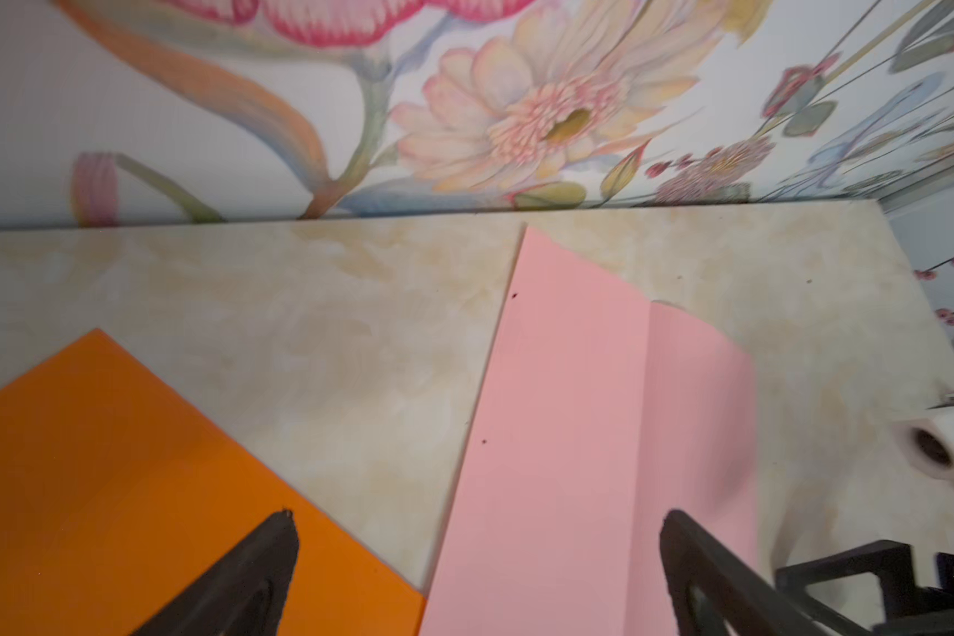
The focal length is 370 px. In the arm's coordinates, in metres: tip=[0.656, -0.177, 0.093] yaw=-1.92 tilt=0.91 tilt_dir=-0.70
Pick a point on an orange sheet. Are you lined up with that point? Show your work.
Orange sheet: at (107, 491)
Spot straight below the gripper: (410, 512)
Error right in the picture ≈ -0.103 m
Error up in the picture ≈ 0.009 m
Picture right, in the arm's axes = (cos(yaw), sin(yaw)) = (cos(-1.92), sin(-1.92)) = (-0.342, -0.940)
Picture up, in the arm's axes = (-sin(yaw), cos(yaw)) = (0.940, -0.342)
Move = error right * picture right + error up * picture up = -0.103 * (-0.342, -0.940) + 0.009 * (0.940, -0.342) = (0.044, 0.094) m
New position = tip + move = (0.656, -0.177) + (0.044, 0.094) = (0.700, -0.083) m
Length of the move = sqrt(0.044^2 + 0.094^2) = 0.104 m
Lined up (within 0.02 m)? 0.104 >= 0.02, so no
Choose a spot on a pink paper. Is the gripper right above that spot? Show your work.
Pink paper: at (612, 432)
Spot straight below the gripper: (410, 512)
Error right in the picture ≈ 0.115 m
Error up in the picture ≈ 0.035 m
Picture right, in the arm's axes = (cos(yaw), sin(yaw)) = (cos(-1.92), sin(-1.92)) = (-0.342, -0.940)
Picture up, in the arm's axes = (-sin(yaw), cos(yaw)) = (0.940, -0.342)
Move = error right * picture right + error up * picture up = 0.115 * (-0.342, -0.940) + 0.035 * (0.940, -0.342) = (-0.006, -0.120) m
New position = tip + move = (0.656, -0.177) + (-0.006, -0.120) = (0.650, -0.297) m
Length of the move = sqrt((-0.006)^2 + (-0.120)^2) = 0.120 m
Lined up (within 0.02 m)? 0.120 >= 0.02, so no
